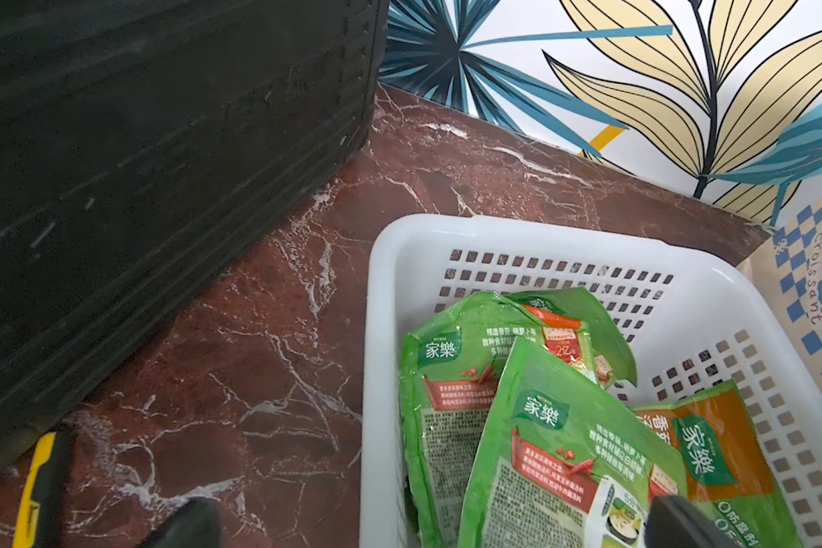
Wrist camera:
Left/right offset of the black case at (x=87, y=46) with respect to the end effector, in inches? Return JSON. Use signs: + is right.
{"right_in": -4.7}
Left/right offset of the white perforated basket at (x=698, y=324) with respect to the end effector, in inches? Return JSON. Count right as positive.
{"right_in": 7.4}
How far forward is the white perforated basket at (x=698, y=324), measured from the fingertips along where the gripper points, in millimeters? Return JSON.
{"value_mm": 201}
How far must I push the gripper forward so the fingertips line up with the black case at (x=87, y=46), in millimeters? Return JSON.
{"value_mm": 107}
